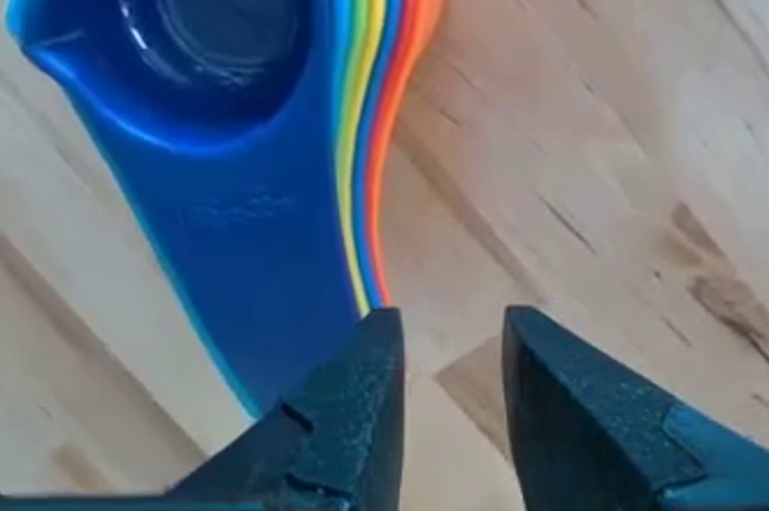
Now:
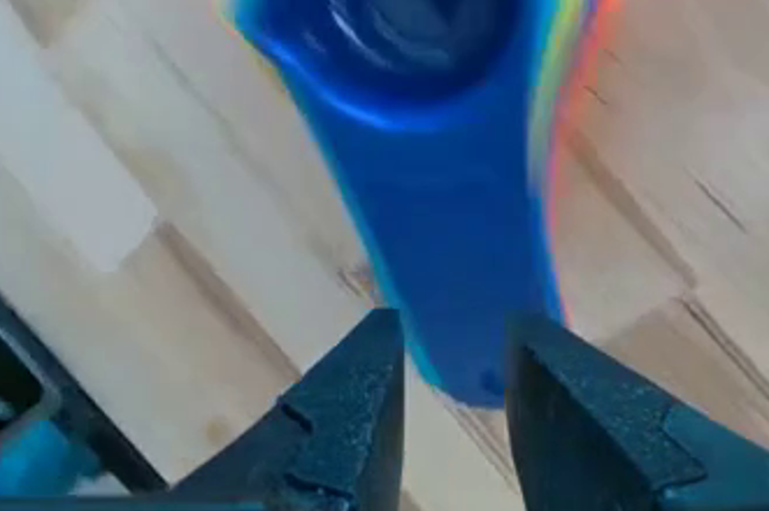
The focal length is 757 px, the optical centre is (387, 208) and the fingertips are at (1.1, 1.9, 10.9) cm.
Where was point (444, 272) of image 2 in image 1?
[257, 307]
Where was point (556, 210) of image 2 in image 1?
[378, 238]
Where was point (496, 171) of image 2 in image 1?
[298, 201]
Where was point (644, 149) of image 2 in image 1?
[493, 169]
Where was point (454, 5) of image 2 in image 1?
[261, 19]
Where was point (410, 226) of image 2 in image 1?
[208, 258]
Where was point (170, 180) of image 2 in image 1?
[1, 191]
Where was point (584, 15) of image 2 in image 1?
[391, 33]
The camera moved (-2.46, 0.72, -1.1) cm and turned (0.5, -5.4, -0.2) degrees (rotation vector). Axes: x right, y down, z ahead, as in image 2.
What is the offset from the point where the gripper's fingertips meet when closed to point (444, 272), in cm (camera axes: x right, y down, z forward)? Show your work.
Match in image 1: (257, 307)
Lens distortion: small
With the camera's turn undone = (257, 307) rotated by (-0.5, 5.4, 0.2) degrees = (329, 312)
Shift in x = 329 − 444 = -115 px
Pixels from centre = 329 − 387 = -58 px
Depth = (focal length × move right − pixels from centre × move ahead) ÷ shift = (757 × (-2.46) − (-58) × (-1.1)) ÷ (-115) = (-1862.22 − 63.8) ÷ (-115) = -1926.02 ÷ (-115) = 16.7 cm
Right of the camera = (x − centre x) × depth ÷ focal length = (444 − 387) × 16.7 ÷ 757 = 1.3 cm
Down from the camera = (y − centre y) × depth ÷ focal length = (272 − 208) × 16.7 ÷ 757 = 1.4 cm
Offset = (right, down, depth) − fingertips = (1.3, 1.4, 16.7) − (1.1, 1.9, 10.9) = (0.2, -0.5, 5.8) cm
If I closed now, would that point be between the fingertips? no
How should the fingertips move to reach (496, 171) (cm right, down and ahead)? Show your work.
Match in image 1: (298, 201)
Lens distortion: small
With the camera's turn undone = (298, 201) rotated by (-0.5, 5.4, 0.2) degrees = (370, 207)
Shift in x = 370 − 496 = -126 px
Pixels from centre = 370 − 387 = -17 px
Depth = (focal length × move right − pixels from centre × move ahead) ÷ shift = (757 × (-2.46) − (-17) × (-1.1)) ÷ (-126) = (-1862.22 − 18.7) ÷ (-126) = -1880.92 ÷ (-126) = 14.9 cm
Right of the camera = (x − centre x) × depth ÷ focal length = (496 − 387) × 14.9 ÷ 757 = 2.1 cm
Down from the camera = (y − centre y) × depth ÷ focal length = (171 − 208) × 14.9 ÷ 757 = -0.7 cm
Offset = (right, down, depth) − fingertips = (2.1, -0.7, 14.9) − (1.1, 1.9, 10.9) = (1.0, -2.6, 4.0) cm
If I closed now, would that point be between the fingertips? no
